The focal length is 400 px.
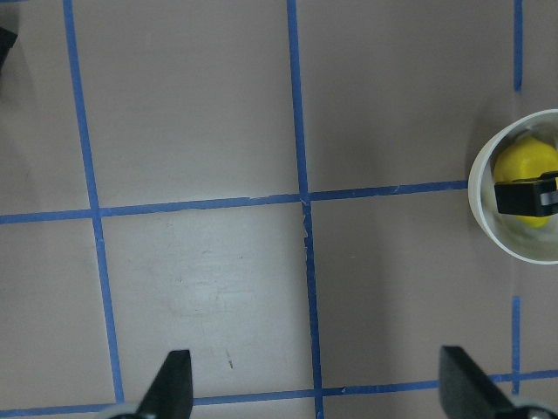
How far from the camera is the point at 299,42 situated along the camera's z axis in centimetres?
43.9

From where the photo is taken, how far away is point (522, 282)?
0.477 m

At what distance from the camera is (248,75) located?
44.4 cm

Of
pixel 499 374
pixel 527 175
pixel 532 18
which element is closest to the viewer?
pixel 527 175

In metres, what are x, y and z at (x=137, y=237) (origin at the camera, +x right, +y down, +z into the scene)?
(-0.167, 0.031, 0.468)

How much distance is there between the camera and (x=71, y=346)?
486mm

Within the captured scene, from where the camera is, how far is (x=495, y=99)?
448 mm

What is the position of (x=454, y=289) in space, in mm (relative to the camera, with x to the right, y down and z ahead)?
(205, 92, 477)

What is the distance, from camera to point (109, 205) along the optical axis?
1.519 ft

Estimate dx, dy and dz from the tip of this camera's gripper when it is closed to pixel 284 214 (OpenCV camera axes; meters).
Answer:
(-0.009, -0.054, 0.304)

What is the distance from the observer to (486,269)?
18.68 inches

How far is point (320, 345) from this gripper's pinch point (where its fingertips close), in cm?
34.4

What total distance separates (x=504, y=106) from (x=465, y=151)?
0.212 feet

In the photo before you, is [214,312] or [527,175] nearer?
[527,175]

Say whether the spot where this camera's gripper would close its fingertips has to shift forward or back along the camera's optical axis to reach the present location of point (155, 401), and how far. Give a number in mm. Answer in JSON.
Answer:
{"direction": "back", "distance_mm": 48}

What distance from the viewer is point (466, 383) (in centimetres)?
12.2

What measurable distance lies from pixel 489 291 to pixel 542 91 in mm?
235

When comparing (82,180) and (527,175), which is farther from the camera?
(82,180)

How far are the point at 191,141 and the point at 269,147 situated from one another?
88 mm

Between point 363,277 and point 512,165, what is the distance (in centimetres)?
19.7

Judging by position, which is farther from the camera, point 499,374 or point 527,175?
point 499,374

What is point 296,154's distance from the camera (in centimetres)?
45.6

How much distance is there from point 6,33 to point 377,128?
1.354 feet

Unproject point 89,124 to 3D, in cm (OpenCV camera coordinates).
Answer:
(-21.4, -9.7, 45.0)

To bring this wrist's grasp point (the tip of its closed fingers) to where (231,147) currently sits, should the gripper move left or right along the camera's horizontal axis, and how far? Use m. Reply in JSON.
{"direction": "left", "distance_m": 0.068}

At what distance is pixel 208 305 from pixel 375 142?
10.61 inches

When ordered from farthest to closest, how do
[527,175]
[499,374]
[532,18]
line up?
[499,374] → [532,18] → [527,175]
